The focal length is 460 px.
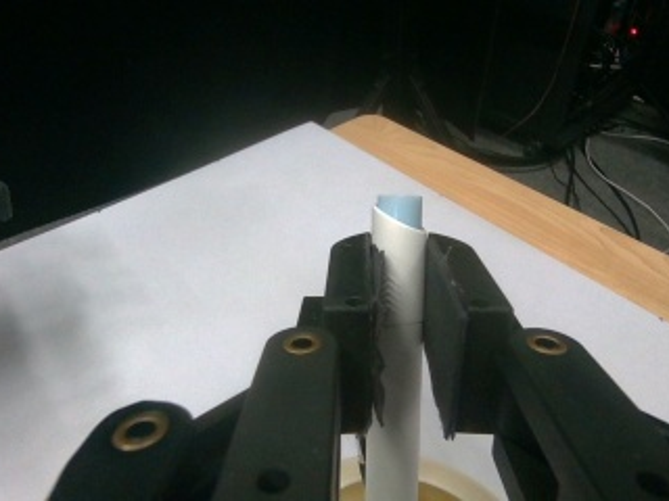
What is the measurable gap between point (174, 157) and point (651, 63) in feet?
5.469

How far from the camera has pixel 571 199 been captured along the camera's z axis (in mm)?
1399

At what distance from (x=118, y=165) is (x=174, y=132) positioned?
141 millimetres

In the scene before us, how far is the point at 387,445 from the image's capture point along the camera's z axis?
9.4 centimetres

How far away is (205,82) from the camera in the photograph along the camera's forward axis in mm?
1024

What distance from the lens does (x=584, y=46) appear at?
48.80 inches

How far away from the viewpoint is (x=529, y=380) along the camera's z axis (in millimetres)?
62

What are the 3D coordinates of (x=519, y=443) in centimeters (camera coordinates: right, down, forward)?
(2.9, 3.0, 7.0)

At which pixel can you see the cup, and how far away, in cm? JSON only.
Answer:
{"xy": [454, 481], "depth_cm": 14.8}

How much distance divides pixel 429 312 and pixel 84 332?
30.9 cm

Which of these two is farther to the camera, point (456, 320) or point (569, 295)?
point (569, 295)

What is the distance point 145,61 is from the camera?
2.972 ft

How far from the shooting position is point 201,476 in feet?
0.204

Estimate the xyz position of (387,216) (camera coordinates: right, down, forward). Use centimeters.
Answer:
(1.1, -0.7, 8.9)

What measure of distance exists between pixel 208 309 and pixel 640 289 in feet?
1.107

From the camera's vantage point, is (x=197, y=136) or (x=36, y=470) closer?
(x=36, y=470)

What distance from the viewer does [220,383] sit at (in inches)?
11.42

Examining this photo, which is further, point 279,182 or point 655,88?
point 655,88
